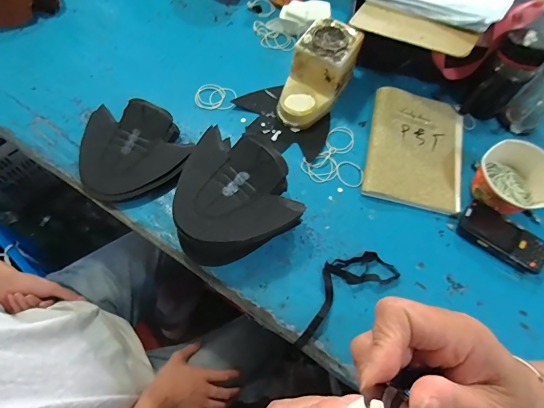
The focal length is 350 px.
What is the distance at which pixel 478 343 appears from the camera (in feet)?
0.562

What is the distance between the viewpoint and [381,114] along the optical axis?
2.366ft

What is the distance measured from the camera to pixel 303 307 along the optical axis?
561 millimetres

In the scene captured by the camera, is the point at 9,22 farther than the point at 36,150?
Yes

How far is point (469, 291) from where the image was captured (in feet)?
1.956

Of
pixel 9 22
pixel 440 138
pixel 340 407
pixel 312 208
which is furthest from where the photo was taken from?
pixel 9 22

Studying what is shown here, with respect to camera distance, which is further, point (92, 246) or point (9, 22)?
point (92, 246)

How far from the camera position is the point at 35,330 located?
0.463m

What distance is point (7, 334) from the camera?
16.32 inches

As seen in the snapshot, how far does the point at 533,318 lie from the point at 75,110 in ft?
3.006

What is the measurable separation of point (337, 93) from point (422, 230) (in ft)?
1.023

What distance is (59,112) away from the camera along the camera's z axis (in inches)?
27.96

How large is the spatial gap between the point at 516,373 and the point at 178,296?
1.022 meters

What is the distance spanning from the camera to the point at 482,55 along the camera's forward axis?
27.81 inches

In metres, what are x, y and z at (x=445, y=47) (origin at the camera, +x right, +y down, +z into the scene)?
(0.316, -0.286, 0.648)

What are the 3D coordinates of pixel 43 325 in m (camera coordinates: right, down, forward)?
(-0.314, 0.168, 0.488)

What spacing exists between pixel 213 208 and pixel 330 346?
27.7cm

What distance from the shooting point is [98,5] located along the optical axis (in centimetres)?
87.1

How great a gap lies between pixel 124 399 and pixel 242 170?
0.395 metres

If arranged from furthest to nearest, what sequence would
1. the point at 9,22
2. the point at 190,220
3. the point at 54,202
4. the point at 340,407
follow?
the point at 54,202 → the point at 9,22 → the point at 190,220 → the point at 340,407

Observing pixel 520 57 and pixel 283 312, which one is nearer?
pixel 283 312

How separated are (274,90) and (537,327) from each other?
2.084ft

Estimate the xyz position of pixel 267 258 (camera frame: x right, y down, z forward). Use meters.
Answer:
(-0.008, 0.092, 0.605)
